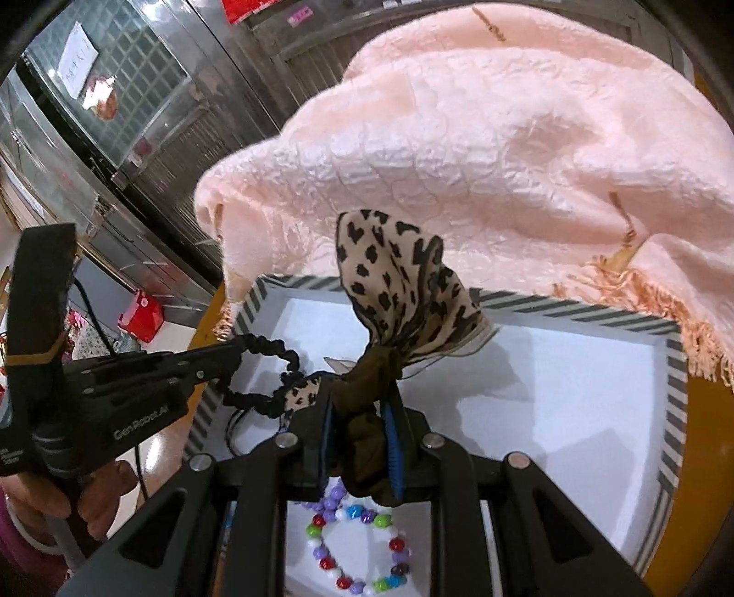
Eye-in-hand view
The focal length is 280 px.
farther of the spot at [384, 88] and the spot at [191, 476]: spot at [384, 88]
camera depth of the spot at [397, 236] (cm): 9.4
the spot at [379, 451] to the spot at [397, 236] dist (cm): 7.4
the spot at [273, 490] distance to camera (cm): 5.4
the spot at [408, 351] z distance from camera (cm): 11.5
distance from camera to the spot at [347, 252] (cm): 10.3
